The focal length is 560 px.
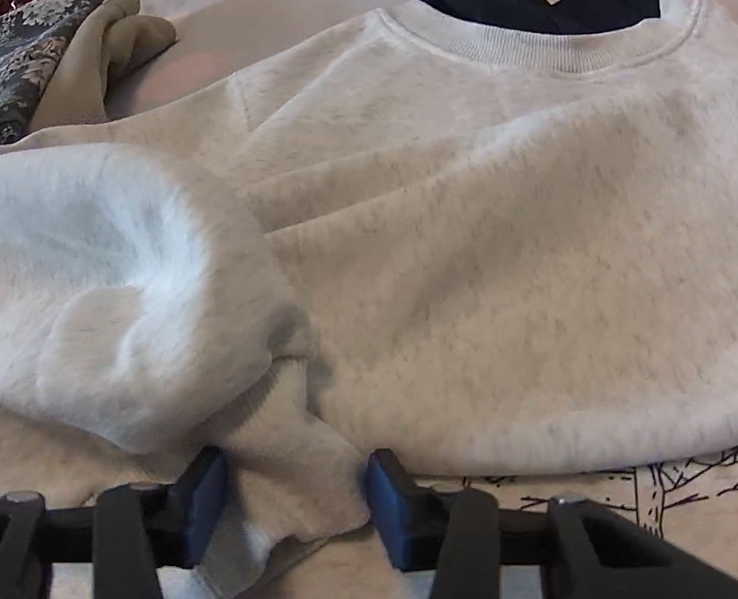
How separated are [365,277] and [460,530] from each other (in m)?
0.12

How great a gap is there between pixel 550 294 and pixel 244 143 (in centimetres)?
16.6

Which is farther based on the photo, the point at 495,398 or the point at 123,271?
the point at 123,271

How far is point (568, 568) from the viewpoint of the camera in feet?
0.22

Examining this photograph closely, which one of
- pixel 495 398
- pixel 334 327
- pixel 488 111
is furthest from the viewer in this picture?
pixel 488 111

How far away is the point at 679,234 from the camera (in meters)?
0.19

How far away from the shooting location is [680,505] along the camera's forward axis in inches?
5.15

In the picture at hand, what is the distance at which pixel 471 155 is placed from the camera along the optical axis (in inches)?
8.66

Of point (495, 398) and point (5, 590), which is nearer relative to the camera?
point (5, 590)

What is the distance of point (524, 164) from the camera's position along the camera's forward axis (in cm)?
20.0

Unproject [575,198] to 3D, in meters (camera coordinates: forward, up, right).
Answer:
(0.199, 0.038, 0.078)

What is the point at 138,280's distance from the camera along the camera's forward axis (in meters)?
0.18

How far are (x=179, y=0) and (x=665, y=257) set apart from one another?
63.7 centimetres

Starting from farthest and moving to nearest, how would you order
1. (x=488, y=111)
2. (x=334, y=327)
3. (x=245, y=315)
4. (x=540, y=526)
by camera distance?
(x=488, y=111)
(x=334, y=327)
(x=245, y=315)
(x=540, y=526)

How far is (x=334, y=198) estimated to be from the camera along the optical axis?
218 millimetres

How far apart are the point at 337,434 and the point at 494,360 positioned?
2.24 inches

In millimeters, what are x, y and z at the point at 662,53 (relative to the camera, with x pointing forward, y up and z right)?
(249, 131, 160)

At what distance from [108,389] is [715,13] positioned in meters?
0.35

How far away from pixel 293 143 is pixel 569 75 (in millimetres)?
144

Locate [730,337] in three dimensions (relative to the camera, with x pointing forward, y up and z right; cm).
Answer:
(16.3, -1.1, 12.5)

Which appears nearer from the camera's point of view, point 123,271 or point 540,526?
point 540,526

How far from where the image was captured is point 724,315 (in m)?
0.17

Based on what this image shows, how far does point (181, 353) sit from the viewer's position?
13.6 cm
